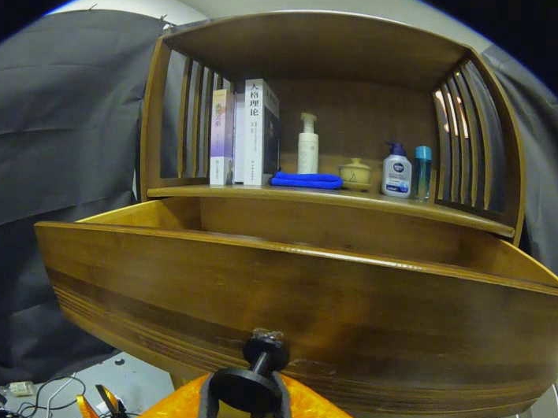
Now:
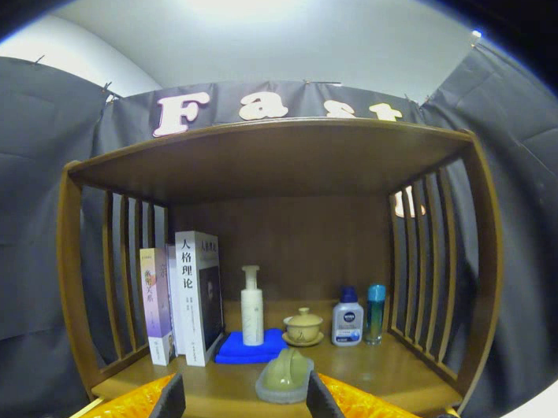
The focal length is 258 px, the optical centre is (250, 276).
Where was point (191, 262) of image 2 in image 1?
[259, 98]
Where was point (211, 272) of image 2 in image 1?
[273, 118]
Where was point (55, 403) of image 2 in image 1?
hidden
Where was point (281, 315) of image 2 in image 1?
[335, 164]
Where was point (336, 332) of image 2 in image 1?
[387, 181]
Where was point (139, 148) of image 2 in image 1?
[219, 22]
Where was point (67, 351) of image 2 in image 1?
hidden
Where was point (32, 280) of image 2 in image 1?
[92, 158]
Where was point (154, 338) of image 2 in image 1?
[216, 158]
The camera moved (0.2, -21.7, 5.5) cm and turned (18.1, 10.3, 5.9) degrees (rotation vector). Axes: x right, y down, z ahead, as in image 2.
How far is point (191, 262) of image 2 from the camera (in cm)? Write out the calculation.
In image 1: (259, 98)
Lens distortion: too large to triangulate
Estimated depth: about 40.8 cm
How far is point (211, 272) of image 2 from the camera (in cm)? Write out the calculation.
In image 1: (273, 118)
Lens distortion: too large to triangulate
Estimated depth: about 50.1 cm
